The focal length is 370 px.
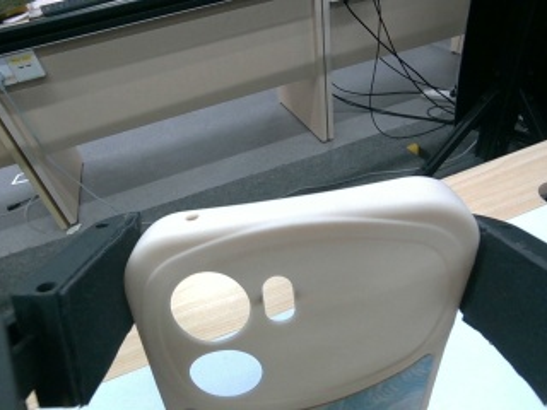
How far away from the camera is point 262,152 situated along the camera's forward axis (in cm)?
179.3

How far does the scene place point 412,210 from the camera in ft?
0.260

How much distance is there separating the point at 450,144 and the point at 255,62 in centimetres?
80.5

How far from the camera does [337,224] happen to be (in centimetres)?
7.8

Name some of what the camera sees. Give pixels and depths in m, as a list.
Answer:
- cream phone case (306, 289): 0.084 m

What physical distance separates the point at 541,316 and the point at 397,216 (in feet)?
0.106

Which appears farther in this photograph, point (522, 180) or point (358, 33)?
point (358, 33)

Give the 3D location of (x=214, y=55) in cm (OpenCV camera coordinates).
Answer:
(-22.2, -56.3, 139.0)

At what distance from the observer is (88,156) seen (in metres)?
2.014

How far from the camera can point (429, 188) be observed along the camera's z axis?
8.3 centimetres

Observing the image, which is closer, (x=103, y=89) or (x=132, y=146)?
(x=103, y=89)

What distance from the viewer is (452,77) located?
2.115m

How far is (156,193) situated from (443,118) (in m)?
1.379

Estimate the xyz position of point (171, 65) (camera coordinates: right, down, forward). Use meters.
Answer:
(-0.372, -0.510, 1.346)

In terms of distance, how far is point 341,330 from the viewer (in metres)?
0.090

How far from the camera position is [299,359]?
0.305 ft

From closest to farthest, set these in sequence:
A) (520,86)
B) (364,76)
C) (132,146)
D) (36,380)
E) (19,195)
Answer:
(36,380) → (520,86) → (19,195) → (132,146) → (364,76)

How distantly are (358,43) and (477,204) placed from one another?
4.383 ft
